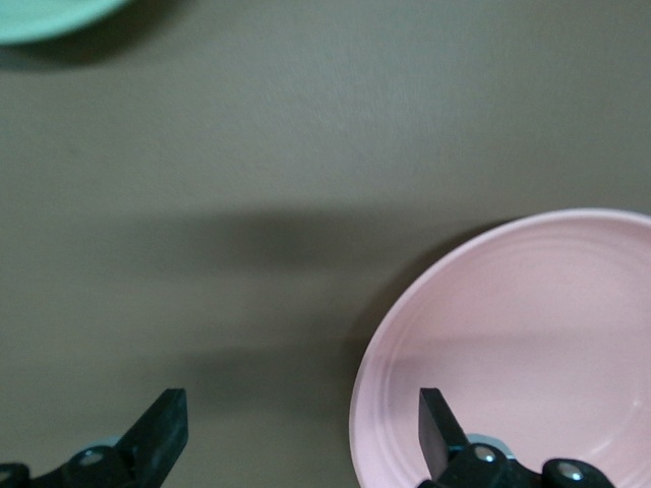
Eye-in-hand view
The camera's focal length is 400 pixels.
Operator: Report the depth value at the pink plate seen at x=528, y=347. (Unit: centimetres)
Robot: 20.0 centimetres
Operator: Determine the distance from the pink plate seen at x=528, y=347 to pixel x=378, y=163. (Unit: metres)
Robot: 0.121 metres
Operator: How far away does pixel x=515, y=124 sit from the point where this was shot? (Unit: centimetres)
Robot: 17.7 centimetres
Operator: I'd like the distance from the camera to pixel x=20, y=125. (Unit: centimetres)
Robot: 17.1 centimetres
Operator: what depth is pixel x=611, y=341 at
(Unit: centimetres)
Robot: 20.0 centimetres
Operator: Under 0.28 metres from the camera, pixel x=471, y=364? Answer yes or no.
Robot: yes
